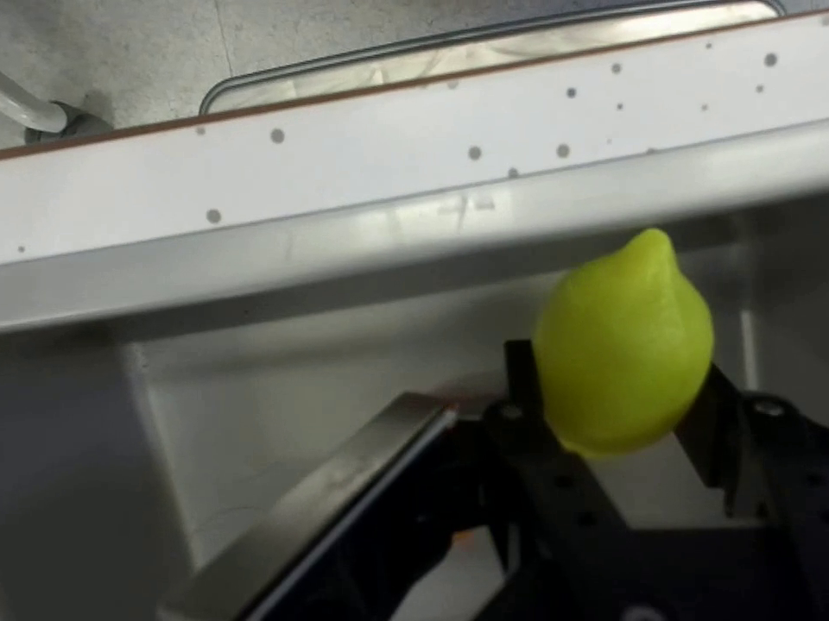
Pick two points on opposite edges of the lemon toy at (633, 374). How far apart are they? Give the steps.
Real span ≈ 4.3 cm
Endpoints: (574, 269), (666, 433)
Span in pixels = √((666 - 574)² + (433 - 269)²) = 188 px
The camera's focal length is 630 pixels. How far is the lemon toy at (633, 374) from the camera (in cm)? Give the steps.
Depth = focal length · real span / span in pixels = 630 · 4.3 / 188 = 14.4 cm
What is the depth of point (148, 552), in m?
0.208
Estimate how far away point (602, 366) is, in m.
0.138
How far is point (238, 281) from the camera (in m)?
0.149
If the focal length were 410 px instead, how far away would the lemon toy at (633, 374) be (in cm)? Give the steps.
Depth = focal length · real span / span in pixels = 410 · 4.3 / 188 = 9.4 cm
